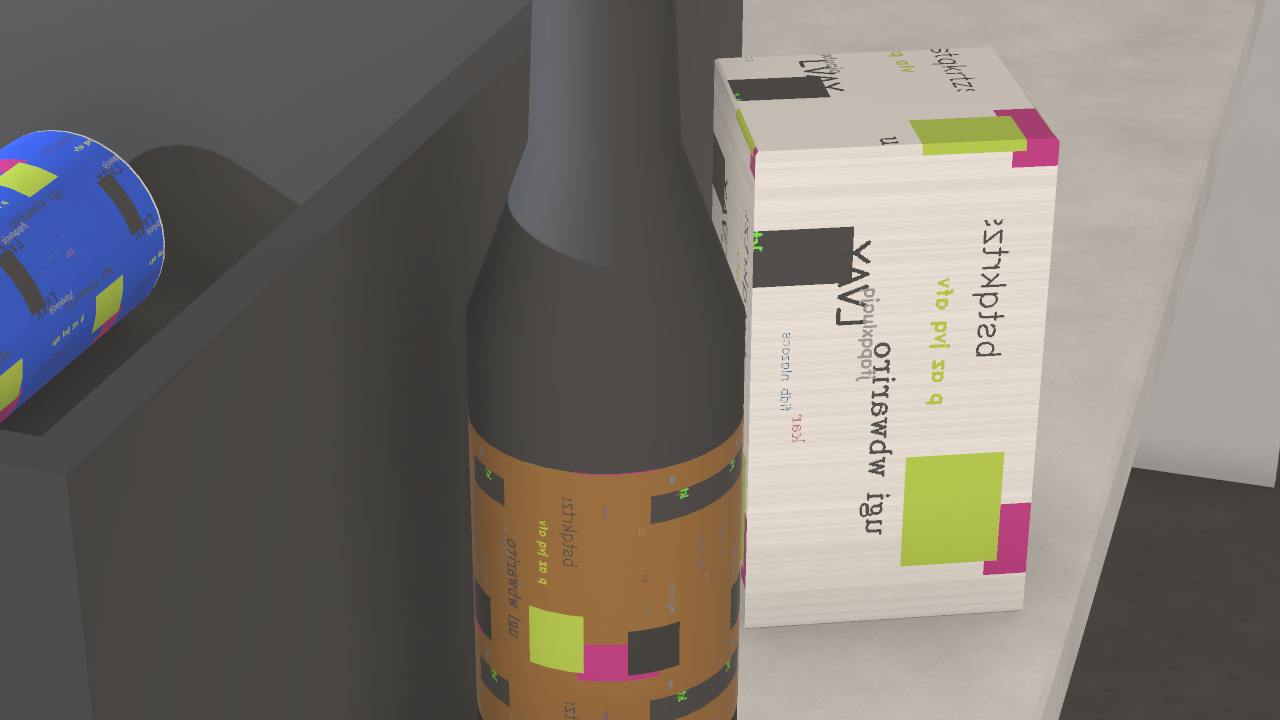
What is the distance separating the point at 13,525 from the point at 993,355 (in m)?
0.307

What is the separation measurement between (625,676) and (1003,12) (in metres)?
0.643

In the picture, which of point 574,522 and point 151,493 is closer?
point 151,493

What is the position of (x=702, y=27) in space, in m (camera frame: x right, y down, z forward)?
(0.018, -0.096, 0.755)

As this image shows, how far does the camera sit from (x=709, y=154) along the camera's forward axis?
782 mm

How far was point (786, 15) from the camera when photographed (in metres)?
1.146

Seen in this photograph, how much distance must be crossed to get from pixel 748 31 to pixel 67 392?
410mm

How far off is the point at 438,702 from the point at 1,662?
0.181 metres

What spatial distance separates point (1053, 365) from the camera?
2.771 ft

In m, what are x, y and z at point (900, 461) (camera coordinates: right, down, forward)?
(0.068, 0.027, 0.686)

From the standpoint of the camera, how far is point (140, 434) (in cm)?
45.6

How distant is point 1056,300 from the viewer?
0.888m

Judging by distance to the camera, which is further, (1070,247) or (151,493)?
(1070,247)

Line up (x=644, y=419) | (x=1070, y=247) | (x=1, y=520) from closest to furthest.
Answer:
1. (x=1, y=520)
2. (x=644, y=419)
3. (x=1070, y=247)

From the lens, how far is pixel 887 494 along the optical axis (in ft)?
2.264

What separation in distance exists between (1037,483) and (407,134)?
0.923ft

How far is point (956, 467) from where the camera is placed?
0.689 metres

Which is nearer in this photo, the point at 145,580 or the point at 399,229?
the point at 145,580

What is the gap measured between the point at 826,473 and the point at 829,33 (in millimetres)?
474

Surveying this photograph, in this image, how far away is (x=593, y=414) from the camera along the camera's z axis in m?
0.539

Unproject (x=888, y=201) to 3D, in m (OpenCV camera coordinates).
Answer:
(0.062, -0.039, 0.652)

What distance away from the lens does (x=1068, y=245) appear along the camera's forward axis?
928 mm

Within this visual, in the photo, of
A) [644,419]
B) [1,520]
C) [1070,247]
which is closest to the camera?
[1,520]
